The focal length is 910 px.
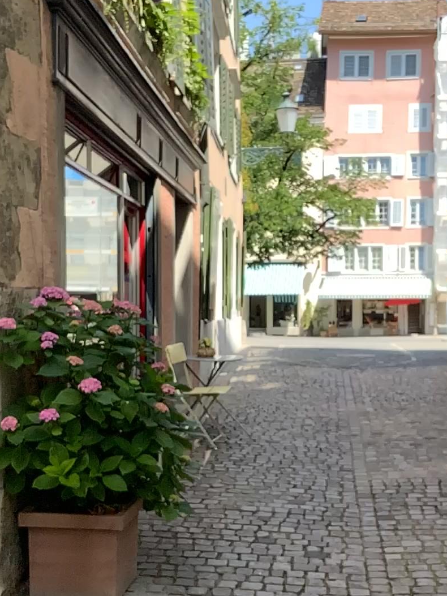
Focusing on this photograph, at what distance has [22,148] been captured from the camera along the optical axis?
399cm

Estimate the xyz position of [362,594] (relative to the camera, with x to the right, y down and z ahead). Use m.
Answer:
(0.61, 1.30, 3.93)

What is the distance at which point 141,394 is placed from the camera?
3977 mm

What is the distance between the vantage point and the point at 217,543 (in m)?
4.62

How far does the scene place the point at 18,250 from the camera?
3.91m

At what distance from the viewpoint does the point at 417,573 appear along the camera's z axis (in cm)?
416

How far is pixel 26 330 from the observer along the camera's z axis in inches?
147

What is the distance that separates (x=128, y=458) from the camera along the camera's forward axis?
382 centimetres

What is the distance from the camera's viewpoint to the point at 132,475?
3940mm

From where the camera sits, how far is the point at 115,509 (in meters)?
3.88
